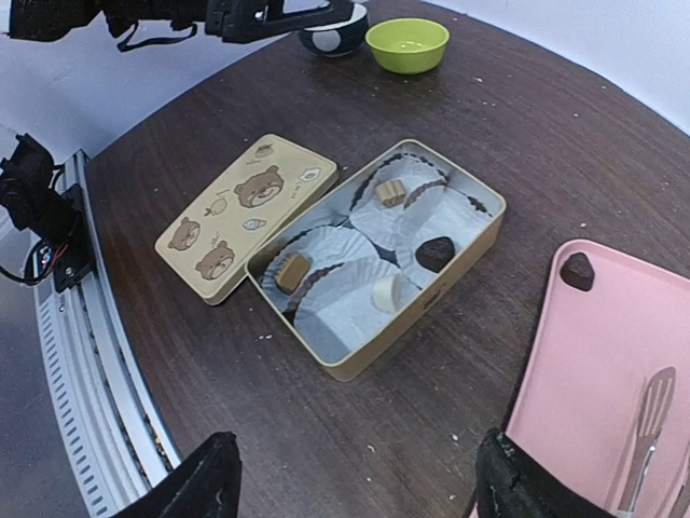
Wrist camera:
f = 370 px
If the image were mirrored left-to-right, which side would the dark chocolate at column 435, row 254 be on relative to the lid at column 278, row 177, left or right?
left

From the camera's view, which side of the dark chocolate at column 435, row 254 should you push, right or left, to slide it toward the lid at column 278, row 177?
right

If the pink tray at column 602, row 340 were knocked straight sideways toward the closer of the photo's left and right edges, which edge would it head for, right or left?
right

